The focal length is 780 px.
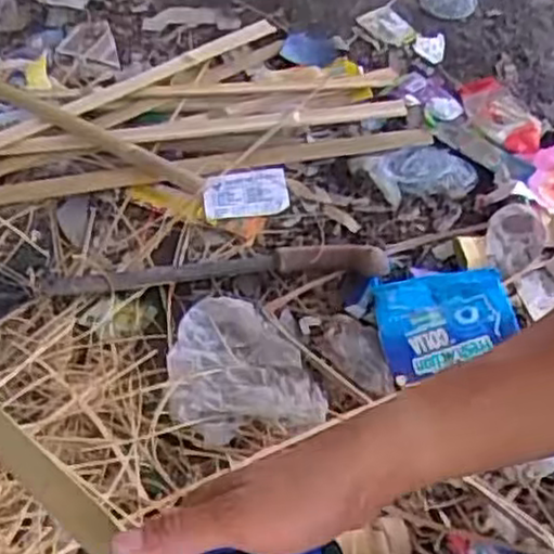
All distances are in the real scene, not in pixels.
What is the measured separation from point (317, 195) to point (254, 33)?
35.6cm

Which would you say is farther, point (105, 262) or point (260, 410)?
point (105, 262)

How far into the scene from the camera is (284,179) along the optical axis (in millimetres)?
994

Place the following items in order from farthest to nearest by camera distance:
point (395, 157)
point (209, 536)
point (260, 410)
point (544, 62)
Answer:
point (544, 62) > point (395, 157) > point (260, 410) > point (209, 536)

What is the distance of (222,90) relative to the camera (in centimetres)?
110.7

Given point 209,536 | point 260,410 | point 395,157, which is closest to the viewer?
point 209,536

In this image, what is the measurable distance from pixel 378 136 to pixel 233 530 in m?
0.759

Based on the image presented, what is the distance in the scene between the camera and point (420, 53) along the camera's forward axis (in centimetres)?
115.0

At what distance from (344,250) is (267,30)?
46.8 centimetres

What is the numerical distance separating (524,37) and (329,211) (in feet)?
1.522

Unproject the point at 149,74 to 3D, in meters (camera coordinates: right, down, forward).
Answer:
(-0.189, -0.300, 1.136)

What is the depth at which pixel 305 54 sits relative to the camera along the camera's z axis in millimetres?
1151

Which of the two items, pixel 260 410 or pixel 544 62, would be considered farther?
pixel 544 62

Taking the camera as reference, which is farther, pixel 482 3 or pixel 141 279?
pixel 482 3

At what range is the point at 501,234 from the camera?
0.912 meters

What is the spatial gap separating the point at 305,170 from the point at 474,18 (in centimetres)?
41.0

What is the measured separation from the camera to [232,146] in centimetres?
103.4

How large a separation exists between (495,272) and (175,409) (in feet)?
1.249

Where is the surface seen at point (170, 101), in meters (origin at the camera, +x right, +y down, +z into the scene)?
(-0.152, -0.252, 1.106)

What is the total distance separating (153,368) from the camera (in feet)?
2.733

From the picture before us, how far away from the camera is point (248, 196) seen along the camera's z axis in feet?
3.209

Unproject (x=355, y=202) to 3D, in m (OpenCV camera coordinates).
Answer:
(0.097, -0.094, 0.976)

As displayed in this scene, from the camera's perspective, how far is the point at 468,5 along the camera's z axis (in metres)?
1.217
